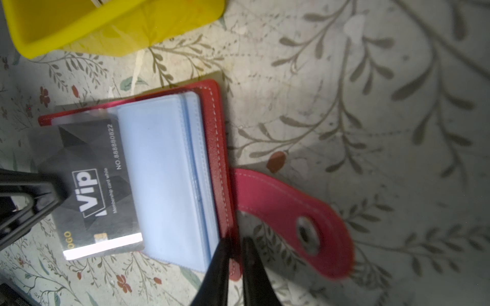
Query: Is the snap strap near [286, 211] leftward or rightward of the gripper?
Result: Right
